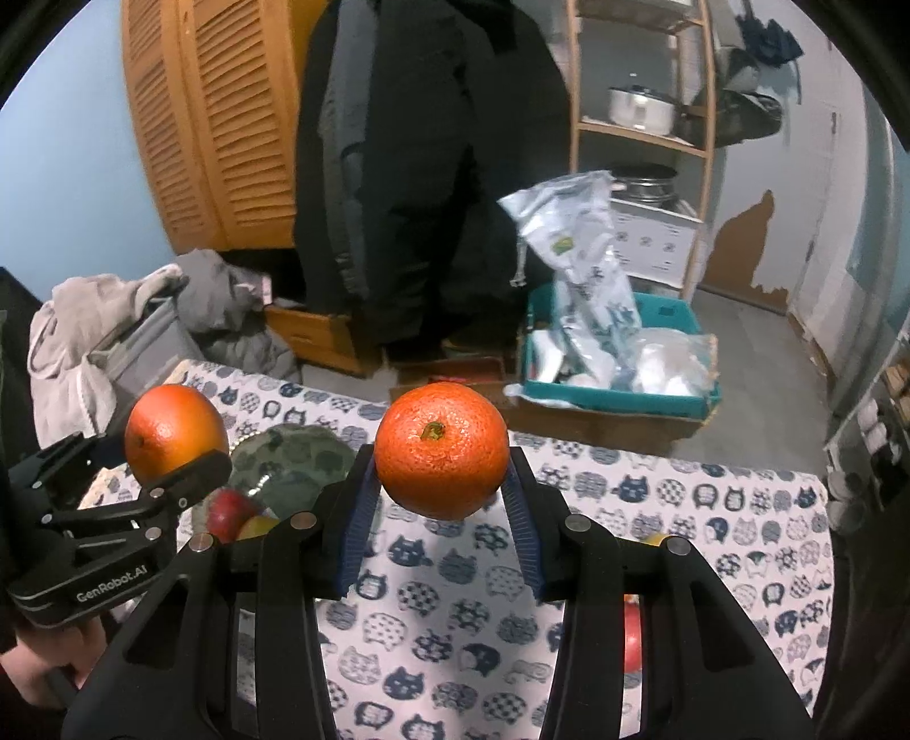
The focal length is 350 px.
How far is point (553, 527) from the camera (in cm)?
7.3
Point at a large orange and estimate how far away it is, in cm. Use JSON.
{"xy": [441, 453], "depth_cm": 9.5}
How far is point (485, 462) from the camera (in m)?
0.10
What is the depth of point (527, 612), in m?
0.28
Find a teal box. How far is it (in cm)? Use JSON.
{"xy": [658, 312], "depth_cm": 62.8}
